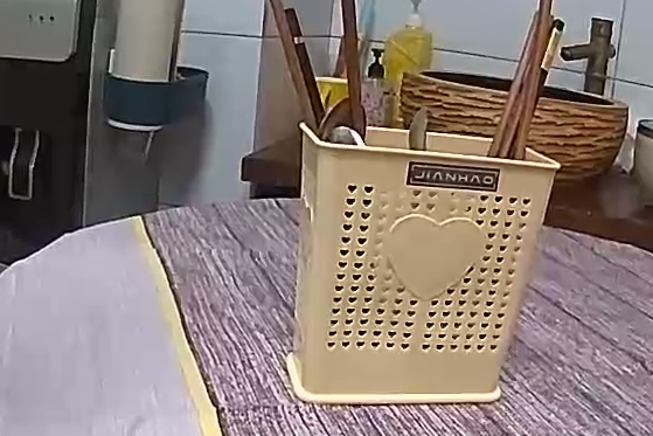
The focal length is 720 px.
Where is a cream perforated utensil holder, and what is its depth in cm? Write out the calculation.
Pixel: (412, 242)
Endpoints: (298, 262), (526, 277)
Apparent span = √((526 − 298)² + (277 − 262)²) = 228 px
Actual span ≈ 13.4 cm
Distance = focal length × actual span / apparent span = 720 × 13.4 / 228 = 42.3 cm
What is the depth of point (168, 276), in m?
0.57
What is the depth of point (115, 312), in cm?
50.4
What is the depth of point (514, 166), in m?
0.38
